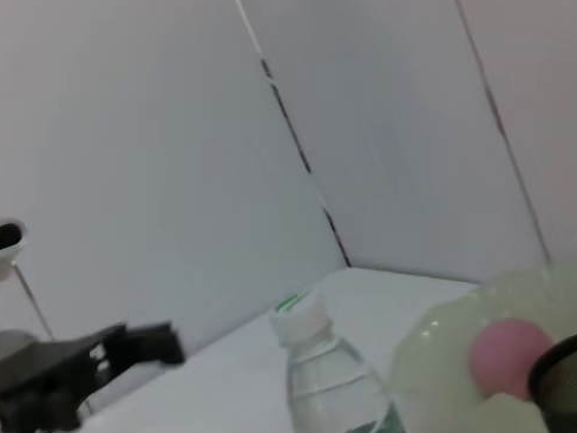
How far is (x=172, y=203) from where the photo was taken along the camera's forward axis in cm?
94.4

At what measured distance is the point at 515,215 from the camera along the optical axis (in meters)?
0.69

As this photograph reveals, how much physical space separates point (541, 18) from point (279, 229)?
0.52 meters

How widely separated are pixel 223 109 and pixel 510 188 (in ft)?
1.40

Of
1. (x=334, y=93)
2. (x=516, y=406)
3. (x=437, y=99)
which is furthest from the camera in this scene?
(x=334, y=93)

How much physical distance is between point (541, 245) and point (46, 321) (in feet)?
1.92

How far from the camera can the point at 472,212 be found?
745 millimetres

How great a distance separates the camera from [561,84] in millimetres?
575

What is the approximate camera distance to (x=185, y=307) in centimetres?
96.0

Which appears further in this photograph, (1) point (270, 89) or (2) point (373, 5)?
(1) point (270, 89)

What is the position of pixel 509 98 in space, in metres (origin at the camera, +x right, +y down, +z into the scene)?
(0.193, -0.103, 0.628)

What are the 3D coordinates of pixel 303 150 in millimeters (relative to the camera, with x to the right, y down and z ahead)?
(22, -93, 1001)

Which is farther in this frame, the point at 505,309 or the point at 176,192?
the point at 176,192

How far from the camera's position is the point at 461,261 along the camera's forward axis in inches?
31.60

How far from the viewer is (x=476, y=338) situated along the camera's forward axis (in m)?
0.57

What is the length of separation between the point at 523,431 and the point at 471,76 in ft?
1.04

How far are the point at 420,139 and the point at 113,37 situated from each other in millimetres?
411

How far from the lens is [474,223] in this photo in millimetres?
750

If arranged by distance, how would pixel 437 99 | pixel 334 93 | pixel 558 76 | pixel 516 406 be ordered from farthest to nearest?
pixel 334 93 → pixel 437 99 → pixel 558 76 → pixel 516 406

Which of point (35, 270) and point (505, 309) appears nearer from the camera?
point (505, 309)

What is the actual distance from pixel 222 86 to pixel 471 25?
0.41 m

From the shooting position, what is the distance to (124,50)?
90.5 centimetres

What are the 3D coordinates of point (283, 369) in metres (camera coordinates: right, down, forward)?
(-0.005, 0.170, 0.793)
